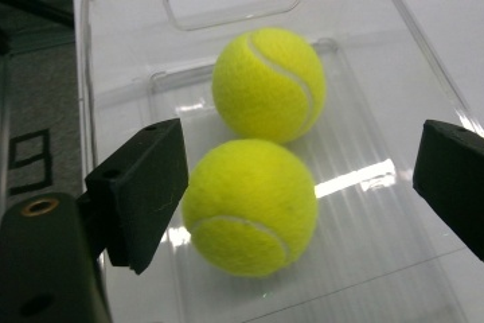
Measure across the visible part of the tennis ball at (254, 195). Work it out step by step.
Physical size ~ 6.6 cm
Edge pixels: (228, 271), (273, 144)
Size in the image = sqrt((273 - 228)**2 + (271 - 144)**2) = 135 px
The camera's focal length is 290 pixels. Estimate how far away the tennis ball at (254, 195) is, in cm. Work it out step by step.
Depth = focal length * physical size / size in the image = 290 * 6.6 / 135 = 14.2 cm
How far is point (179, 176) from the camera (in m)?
0.097
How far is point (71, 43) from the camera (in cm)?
109.8
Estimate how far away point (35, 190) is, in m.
0.870
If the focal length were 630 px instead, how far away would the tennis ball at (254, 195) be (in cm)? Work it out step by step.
Depth = focal length * physical size / size in the image = 630 * 6.6 / 135 = 30.8 cm
